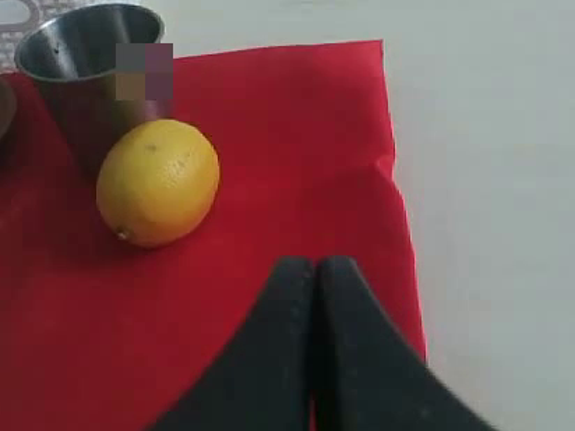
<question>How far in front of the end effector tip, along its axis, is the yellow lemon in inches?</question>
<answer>7.5 inches</answer>
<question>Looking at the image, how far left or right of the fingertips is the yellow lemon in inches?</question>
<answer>left by 2.7 inches</answer>
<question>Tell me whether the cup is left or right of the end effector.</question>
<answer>left</answer>
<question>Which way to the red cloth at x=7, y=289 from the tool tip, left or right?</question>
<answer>left</answer>
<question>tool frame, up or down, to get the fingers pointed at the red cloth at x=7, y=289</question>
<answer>down</answer>
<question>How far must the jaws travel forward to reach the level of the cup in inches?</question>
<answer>11.2 inches</answer>
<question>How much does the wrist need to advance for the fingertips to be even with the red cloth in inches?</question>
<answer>7.3 inches</answer>
